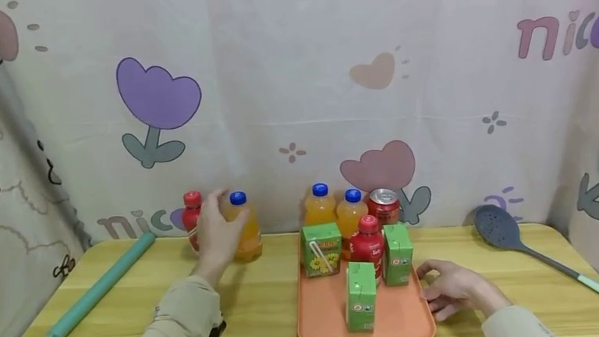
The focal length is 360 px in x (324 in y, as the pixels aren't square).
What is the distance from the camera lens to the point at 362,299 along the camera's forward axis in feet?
1.726

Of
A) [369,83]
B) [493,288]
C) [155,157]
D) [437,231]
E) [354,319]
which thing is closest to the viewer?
[493,288]

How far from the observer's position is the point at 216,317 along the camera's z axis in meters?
0.494

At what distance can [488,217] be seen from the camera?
2.473 ft

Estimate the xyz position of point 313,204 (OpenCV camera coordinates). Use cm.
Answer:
(2.7, 7.6, 69.6)

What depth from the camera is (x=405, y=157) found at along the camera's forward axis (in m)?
0.711

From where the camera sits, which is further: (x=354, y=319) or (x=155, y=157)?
(x=155, y=157)

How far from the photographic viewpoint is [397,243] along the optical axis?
1.980ft

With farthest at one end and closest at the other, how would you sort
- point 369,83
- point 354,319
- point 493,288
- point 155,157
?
point 155,157
point 369,83
point 354,319
point 493,288

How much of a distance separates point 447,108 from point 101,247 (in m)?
0.775

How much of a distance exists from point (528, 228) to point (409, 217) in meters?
0.261

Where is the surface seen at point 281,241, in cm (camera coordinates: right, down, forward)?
(-3.9, 17.7, 80.3)

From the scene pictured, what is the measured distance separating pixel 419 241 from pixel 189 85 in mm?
576

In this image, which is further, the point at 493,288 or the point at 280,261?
the point at 280,261

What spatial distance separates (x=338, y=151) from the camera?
27.37 inches

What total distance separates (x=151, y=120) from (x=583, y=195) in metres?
0.826

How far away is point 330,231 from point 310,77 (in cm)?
29.7

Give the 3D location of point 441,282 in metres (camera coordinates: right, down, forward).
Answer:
(0.224, 0.198, 0.562)

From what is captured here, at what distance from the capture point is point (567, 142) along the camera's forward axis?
0.681 metres

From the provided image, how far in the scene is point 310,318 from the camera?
603mm

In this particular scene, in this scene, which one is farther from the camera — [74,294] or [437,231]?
[437,231]

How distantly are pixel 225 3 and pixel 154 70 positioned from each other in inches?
6.70

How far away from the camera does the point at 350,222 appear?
65.9 cm
